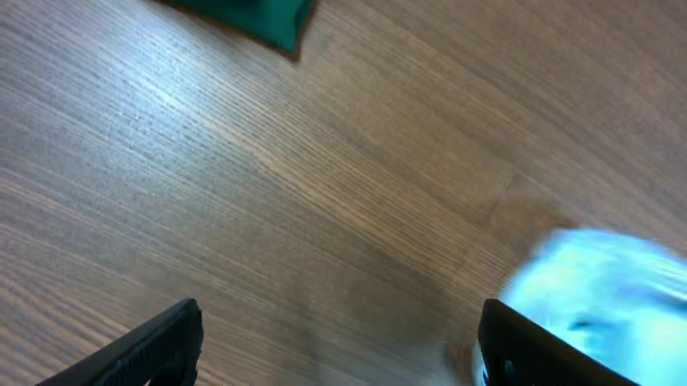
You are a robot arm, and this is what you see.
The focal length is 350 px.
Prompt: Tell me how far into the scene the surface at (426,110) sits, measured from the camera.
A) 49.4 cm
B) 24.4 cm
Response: B

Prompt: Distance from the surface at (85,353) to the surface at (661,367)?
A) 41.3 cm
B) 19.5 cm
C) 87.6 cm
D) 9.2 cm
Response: A

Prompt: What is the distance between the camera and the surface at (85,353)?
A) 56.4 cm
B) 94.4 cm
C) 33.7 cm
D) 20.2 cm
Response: D

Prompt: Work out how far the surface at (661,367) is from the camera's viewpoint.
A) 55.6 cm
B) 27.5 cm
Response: B

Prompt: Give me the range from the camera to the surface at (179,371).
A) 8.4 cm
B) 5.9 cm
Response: A

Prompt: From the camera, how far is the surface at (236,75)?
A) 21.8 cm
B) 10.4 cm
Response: A

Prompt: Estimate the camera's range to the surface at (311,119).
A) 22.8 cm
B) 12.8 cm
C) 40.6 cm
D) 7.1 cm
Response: A

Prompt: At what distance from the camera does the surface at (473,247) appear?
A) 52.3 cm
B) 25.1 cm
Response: B

